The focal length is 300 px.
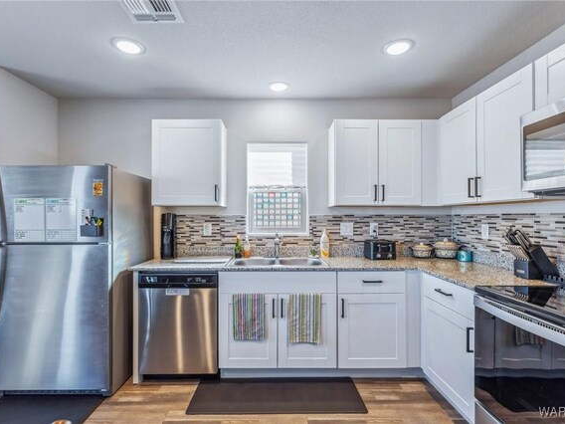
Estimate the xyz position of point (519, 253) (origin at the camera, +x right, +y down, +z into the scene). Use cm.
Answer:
(147, 26, 191)

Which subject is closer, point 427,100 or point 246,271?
point 246,271

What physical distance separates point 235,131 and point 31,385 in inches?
102

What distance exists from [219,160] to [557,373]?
2479 mm

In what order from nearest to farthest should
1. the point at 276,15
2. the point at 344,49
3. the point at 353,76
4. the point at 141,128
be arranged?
the point at 276,15, the point at 344,49, the point at 353,76, the point at 141,128

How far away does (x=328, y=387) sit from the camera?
2283 mm

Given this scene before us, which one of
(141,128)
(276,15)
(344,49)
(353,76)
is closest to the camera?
(276,15)

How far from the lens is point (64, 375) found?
2.13m

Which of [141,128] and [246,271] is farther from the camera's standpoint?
[141,128]

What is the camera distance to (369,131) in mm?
2713

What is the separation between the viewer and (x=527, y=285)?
1.75 metres

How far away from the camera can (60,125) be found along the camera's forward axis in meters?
2.97

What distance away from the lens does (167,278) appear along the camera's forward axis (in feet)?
7.56

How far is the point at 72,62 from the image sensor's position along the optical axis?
2260 millimetres

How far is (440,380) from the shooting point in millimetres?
2090

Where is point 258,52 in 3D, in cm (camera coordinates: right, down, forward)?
(-17, -112, 213)

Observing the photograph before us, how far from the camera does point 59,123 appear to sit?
117 inches

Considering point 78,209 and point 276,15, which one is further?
point 78,209

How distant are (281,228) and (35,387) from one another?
2260 mm

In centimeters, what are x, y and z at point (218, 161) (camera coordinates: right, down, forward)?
(-57, -45, 269)

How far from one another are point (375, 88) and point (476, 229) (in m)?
1.53

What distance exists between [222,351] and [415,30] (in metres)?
2.59

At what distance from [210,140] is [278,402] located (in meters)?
2.12
